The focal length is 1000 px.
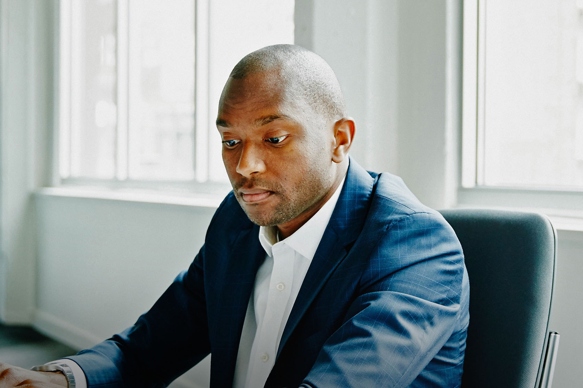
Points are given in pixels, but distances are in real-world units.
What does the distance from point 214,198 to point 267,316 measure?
2.63 meters

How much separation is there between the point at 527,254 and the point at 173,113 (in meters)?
3.56

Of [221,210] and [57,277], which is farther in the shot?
[57,277]

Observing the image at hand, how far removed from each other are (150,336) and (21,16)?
200 inches

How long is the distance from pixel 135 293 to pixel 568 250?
283cm

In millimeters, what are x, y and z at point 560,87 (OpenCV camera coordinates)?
(667, -263, 2530)

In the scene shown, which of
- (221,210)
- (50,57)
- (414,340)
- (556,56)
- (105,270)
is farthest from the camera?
(50,57)

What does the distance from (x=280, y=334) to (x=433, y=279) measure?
0.30m

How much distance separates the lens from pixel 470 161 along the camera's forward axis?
8.97 ft

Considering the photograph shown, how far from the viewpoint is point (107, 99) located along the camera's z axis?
18.3 feet

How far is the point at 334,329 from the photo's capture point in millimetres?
1362

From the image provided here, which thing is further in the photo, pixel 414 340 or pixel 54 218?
pixel 54 218

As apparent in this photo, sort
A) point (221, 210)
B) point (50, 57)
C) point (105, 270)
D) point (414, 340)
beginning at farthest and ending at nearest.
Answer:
point (50, 57)
point (105, 270)
point (221, 210)
point (414, 340)

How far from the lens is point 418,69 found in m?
2.84

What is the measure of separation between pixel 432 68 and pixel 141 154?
2703 millimetres

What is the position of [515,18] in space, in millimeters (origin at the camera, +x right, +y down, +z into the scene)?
(581, -455, 2654)

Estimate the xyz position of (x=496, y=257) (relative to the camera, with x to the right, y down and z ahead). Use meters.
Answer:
(0.28, 0.09, 1.39)

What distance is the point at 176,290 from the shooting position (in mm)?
1685

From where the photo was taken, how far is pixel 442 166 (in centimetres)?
273

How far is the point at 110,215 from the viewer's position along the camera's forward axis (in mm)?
5006

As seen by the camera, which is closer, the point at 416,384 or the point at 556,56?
the point at 416,384

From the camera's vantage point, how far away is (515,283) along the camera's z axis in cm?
134

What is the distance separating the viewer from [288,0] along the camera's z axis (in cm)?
384
